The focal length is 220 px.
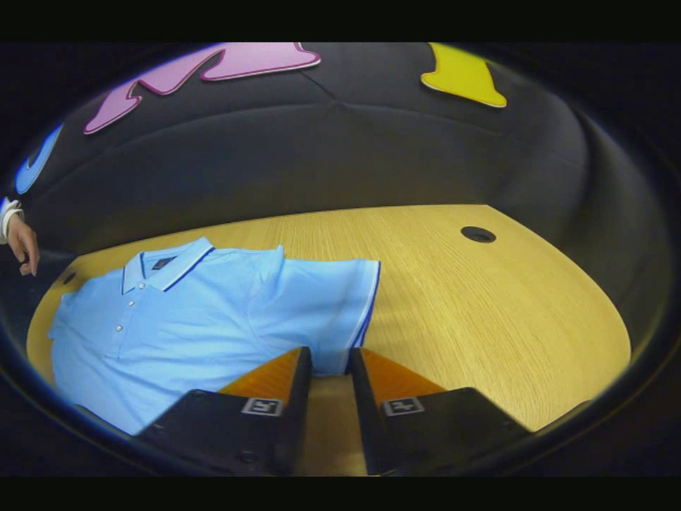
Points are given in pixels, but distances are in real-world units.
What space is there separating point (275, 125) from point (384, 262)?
28.1 centimetres

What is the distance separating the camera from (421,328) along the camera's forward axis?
0.532 feet

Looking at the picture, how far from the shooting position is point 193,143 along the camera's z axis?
0.234 m

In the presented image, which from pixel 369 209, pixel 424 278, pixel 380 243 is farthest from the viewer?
pixel 369 209

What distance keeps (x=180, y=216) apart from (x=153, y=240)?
145 millimetres

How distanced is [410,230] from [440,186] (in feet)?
0.553

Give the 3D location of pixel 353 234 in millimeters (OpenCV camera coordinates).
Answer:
(19, -35, 315)

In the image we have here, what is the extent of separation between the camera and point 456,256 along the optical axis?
0.836 feet

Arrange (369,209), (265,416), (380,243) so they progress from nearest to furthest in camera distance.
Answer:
(265,416) < (380,243) < (369,209)

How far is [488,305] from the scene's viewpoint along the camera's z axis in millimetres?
174

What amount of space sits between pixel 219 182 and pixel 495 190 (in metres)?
0.614

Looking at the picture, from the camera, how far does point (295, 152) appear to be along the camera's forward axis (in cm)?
29.9

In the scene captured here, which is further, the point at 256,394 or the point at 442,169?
the point at 442,169

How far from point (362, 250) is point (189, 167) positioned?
33.7 cm

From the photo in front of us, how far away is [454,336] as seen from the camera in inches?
5.89

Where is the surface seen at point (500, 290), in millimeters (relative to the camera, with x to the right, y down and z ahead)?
(189, 40, 191)

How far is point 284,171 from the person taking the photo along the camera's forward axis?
0.323 meters

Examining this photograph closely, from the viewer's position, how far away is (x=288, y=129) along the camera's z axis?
0.266 metres

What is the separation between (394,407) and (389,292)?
150 mm

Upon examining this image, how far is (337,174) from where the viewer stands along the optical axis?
344 millimetres

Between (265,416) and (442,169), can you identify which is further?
(442,169)

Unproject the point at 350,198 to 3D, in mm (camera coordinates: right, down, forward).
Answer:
(19, -122, 392)
